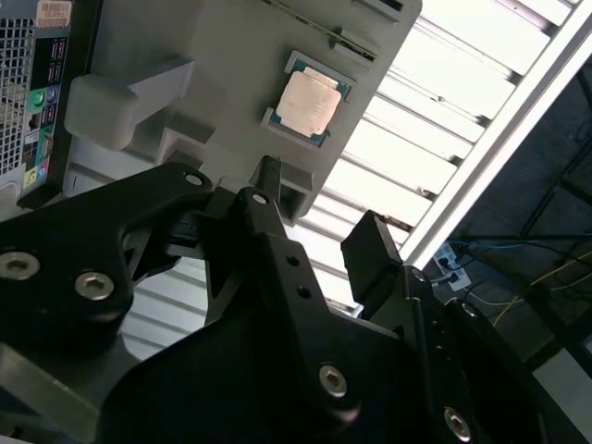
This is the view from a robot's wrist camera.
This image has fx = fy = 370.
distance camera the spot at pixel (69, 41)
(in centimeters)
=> About 27.3 centimeters
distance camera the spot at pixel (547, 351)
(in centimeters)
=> About 157.0 centimeters
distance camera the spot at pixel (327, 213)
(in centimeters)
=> About 36.1 centimeters
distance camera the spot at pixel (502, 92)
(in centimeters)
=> About 30.5 centimeters
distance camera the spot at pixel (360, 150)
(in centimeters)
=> About 32.9 centimeters
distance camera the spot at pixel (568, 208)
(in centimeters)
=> About 123.5 centimeters
